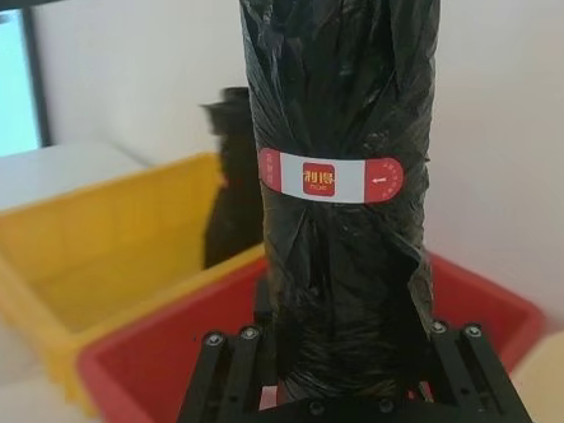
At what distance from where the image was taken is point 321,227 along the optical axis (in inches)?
4.59

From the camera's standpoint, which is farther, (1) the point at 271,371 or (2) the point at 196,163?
(2) the point at 196,163

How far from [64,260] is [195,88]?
0.719ft

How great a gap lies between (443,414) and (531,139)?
0.766ft

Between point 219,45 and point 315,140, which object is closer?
point 315,140

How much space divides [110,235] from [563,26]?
0.393 metres

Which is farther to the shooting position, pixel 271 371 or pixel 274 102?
pixel 271 371

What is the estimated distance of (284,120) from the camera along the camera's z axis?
0.353 ft

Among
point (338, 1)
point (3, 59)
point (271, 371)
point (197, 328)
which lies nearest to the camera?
point (338, 1)

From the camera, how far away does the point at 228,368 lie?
0.146 m

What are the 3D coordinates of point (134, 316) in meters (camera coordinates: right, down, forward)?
(-0.086, 0.062, 0.302)

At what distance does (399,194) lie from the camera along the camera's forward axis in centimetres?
11.2

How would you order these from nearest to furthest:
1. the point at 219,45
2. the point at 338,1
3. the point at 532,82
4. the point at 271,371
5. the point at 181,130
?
1. the point at 338,1
2. the point at 271,371
3. the point at 532,82
4. the point at 219,45
5. the point at 181,130

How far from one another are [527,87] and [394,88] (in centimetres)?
22.6

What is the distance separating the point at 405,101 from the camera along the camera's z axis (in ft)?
0.335

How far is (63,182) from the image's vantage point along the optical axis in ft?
1.981

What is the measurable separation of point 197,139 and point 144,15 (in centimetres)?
15.1

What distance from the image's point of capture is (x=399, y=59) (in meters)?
0.097

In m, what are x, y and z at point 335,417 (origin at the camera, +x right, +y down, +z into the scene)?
(0.012, 0.047, 0.115)

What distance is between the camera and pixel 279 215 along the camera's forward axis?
0.402 ft

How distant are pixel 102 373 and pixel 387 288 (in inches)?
7.69

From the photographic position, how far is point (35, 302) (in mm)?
315

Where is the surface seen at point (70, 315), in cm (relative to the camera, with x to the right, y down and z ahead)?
(-16.6, 8.2, 40.7)
